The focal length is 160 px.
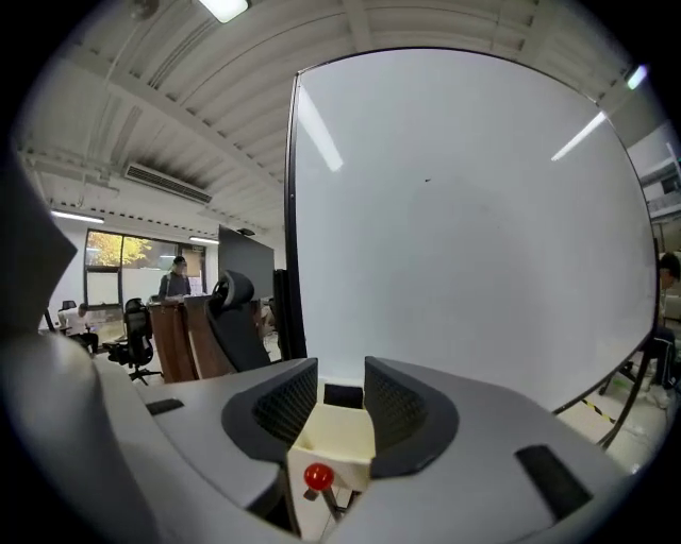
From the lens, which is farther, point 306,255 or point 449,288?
point 306,255

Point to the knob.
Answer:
(316, 477)

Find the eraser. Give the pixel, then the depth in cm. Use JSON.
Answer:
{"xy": [344, 397], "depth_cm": 18.1}

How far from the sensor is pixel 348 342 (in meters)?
0.212

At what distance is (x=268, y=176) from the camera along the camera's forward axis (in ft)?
7.143

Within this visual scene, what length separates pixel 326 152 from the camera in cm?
23.6

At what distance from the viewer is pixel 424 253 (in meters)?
0.192

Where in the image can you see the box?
(338, 436)

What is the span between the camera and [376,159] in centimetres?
21.2

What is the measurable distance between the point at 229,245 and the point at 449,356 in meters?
1.673

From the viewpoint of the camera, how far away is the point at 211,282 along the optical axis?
127.57 inches

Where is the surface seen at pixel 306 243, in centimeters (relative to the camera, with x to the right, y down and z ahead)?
(-5.1, -4.1, 23.5)

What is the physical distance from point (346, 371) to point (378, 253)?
173mm

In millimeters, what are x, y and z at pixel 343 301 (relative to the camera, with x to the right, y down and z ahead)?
(2, 41, 217)

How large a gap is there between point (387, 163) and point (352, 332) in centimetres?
25.0

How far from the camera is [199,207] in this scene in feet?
7.602

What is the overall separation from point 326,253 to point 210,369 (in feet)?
5.860

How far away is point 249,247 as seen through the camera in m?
1.621

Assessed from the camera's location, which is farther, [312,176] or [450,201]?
[312,176]

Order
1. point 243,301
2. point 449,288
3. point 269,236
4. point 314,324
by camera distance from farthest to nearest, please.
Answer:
point 269,236 > point 243,301 > point 314,324 > point 449,288
